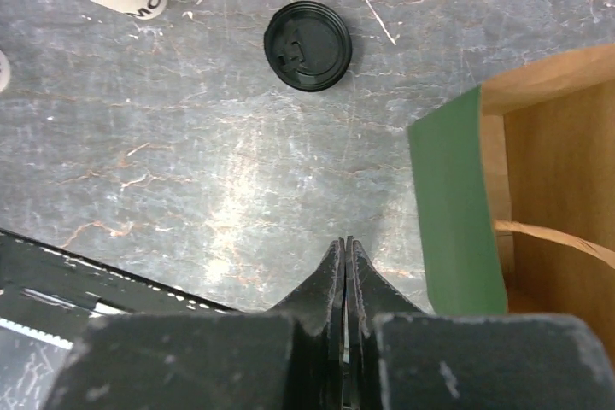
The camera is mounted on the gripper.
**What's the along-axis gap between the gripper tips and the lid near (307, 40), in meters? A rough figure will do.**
about 0.32 meters

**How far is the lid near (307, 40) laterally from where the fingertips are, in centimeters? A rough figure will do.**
left by 5 centimeters

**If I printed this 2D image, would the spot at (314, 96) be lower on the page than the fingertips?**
no

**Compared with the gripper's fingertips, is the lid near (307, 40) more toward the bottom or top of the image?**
top

